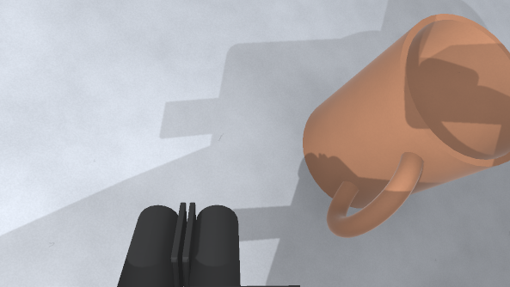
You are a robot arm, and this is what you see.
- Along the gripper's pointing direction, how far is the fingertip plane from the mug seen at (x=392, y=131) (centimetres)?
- About 8 cm
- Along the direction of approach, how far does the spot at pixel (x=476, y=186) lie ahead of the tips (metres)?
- About 0.17 m
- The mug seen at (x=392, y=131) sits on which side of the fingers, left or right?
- Right
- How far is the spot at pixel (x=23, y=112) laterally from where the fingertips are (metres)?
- Left: 0.09 m
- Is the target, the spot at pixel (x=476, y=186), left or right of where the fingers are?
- Right
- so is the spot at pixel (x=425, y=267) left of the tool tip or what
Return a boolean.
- False
